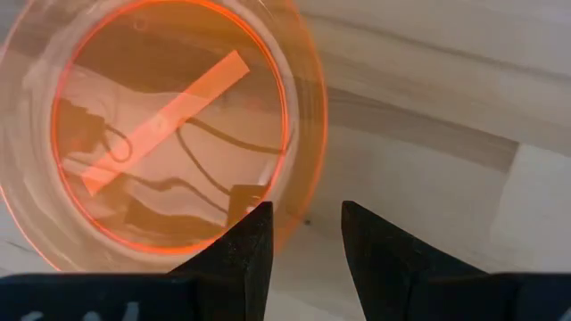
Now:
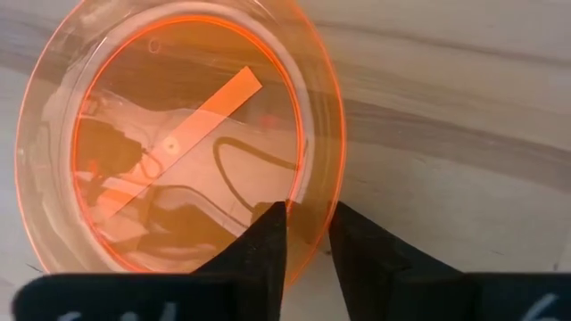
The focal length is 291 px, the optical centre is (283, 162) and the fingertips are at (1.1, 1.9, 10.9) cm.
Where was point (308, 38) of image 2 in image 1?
[295, 28]
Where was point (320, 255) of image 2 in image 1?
[299, 227]
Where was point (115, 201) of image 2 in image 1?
[97, 180]
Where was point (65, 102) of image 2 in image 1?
[44, 76]
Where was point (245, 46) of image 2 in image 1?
[234, 30]
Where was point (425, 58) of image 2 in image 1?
[395, 53]
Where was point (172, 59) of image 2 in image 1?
[158, 38]
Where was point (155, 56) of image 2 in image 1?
[141, 34]
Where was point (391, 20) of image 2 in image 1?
[369, 17]
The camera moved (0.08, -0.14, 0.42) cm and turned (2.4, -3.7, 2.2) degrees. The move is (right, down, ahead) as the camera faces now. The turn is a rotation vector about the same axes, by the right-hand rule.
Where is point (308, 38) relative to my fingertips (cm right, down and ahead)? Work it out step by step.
Same point in image 1: (295, 28)
Lens distortion: small
Without the rotation = (295, 28) rotated by (-2.4, 3.7, -2.2) degrees = (309, 41)
Disparity in y = 41 - 38 = 3 px, too small to triangulate
Depth by eye ≈ 11.6 cm
Right of the camera = (x - centre x) × depth / focal length = (308 - 283) × 11.6 / 291 = 1.0 cm
Down from the camera = (y - centre y) × depth / focal length = (38 - 162) × 11.6 / 291 = -4.9 cm
Offset = (right, down, depth) - fingertips = (1.0, -4.9, 11.6) - (1.1, 1.9, 10.9) = (-0.1, -6.8, 0.7) cm
Between the fingers? no
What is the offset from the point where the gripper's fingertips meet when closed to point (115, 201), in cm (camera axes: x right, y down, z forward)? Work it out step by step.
Same point in image 1: (97, 180)
Lens distortion: small
Without the rotation = (97, 180) rotated by (-2.4, 3.7, -2.2) degrees = (123, 198)
Disparity in x = 123 - 115 = 8 px, too small to triangulate
Depth by eye ≈ 13.9 cm
Right of the camera = (x - centre x) × depth / focal length = (115 - 283) × 13.9 / 291 = -8.0 cm
Down from the camera = (y - centre y) × depth / focal length = (201 - 162) × 13.9 / 291 = 1.9 cm
Offset = (right, down, depth) - fingertips = (-8.0, 1.9, 13.9) - (1.1, 1.9, 10.9) = (-9.1, 0.0, 3.0) cm
Between the fingers? no
